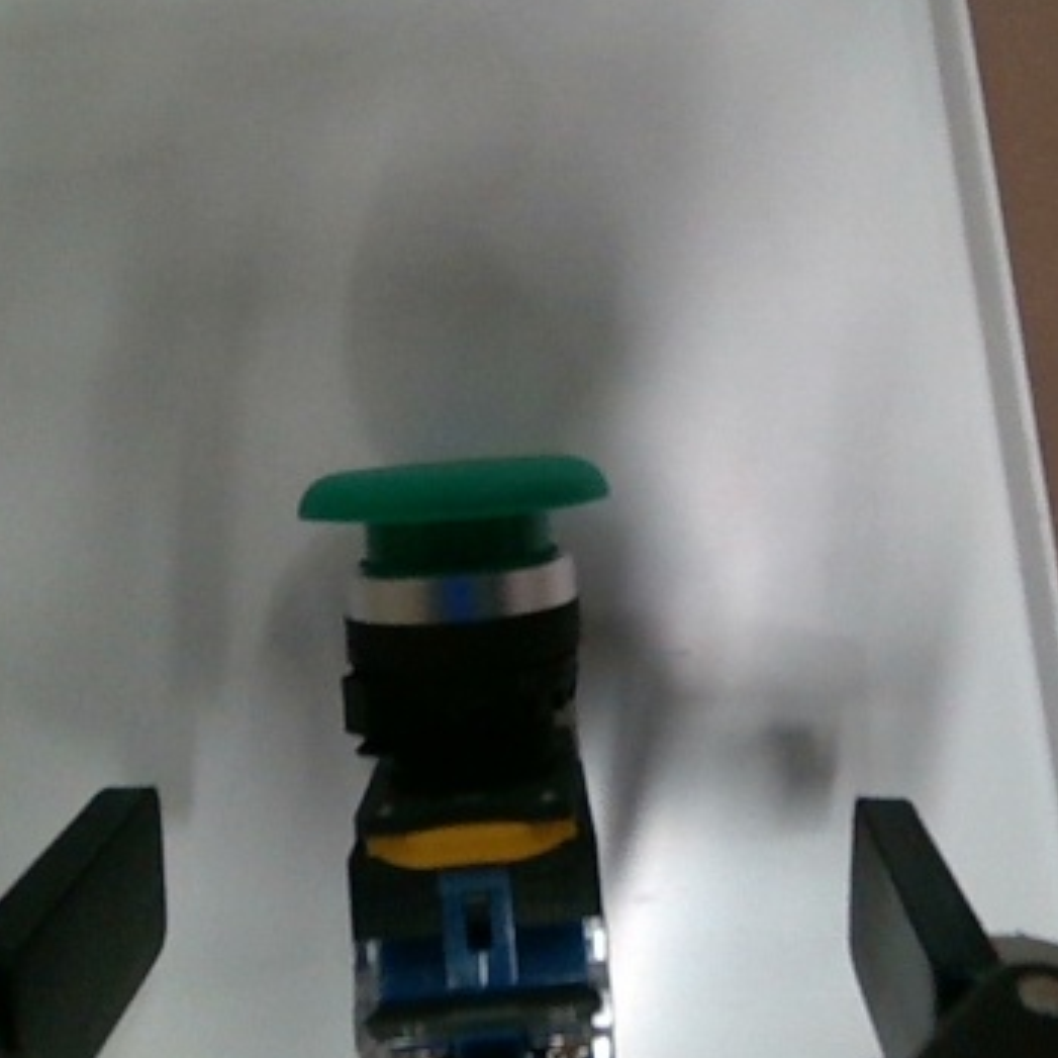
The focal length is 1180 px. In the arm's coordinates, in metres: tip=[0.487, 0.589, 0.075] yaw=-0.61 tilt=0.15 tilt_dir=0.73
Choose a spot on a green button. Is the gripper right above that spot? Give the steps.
Green button: at (459, 580)
Where the gripper would land: (518, 825)
Gap right in the image ~ -0.006 m
Gap up in the image ~ 0.037 m
Image right, in the arm's axes = (cos(yaw), sin(yaw)) = (cos(-0.61), sin(-0.61)) = (0.820, -0.573)
Image up, in the arm's axes = (-sin(yaw), cos(yaw)) = (0.573, 0.820)
Move = gap right * image right + gap up * image up = -0.006 * (0.820, -0.573) + 0.037 * (0.573, 0.820) = (0.016, 0.034) m
Goal = tip + move = (0.487, 0.589) + (0.016, 0.034) = (0.503, 0.623) m
Distance to move = sqrt(0.016**2 + 0.034**2) = 0.038 m
Lined up (within 0.02 m)? 0.038 >= 0.02, so no
